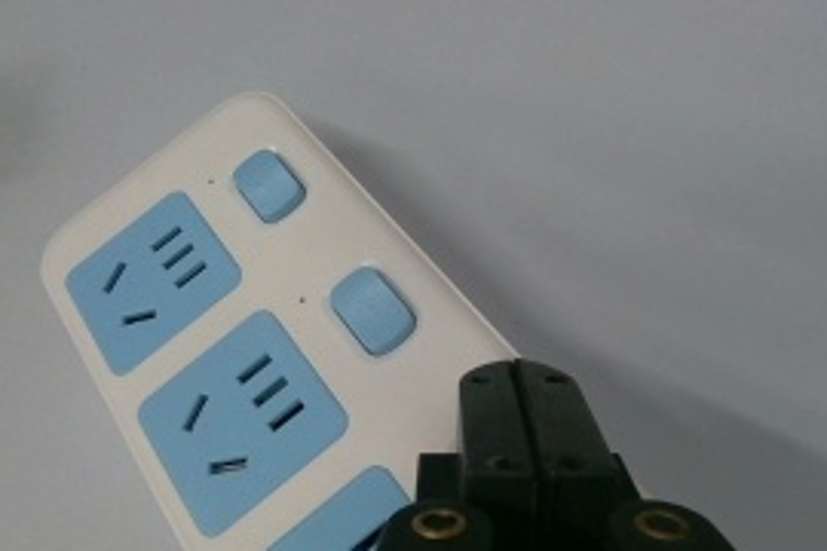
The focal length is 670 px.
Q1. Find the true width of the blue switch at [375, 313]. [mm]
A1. Looks like 12 millimetres.

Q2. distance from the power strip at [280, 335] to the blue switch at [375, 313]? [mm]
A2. Roughly 20 millimetres.

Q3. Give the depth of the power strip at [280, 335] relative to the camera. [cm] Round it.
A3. 13 centimetres.

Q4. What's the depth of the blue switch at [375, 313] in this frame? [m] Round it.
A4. 0.13 metres from the camera.

